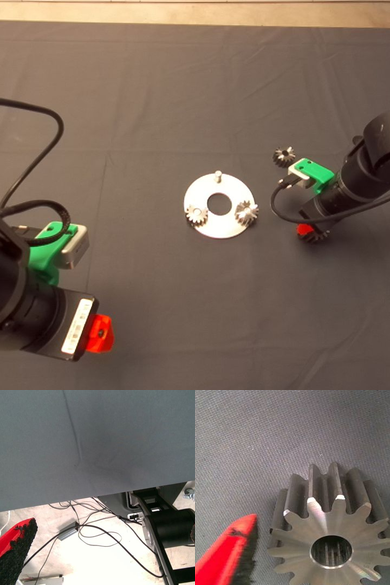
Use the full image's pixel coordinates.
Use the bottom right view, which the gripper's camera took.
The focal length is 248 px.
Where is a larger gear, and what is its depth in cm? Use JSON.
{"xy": [330, 546], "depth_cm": 9.6}
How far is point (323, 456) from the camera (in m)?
0.108
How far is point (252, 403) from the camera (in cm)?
9.9
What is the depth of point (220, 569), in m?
0.066
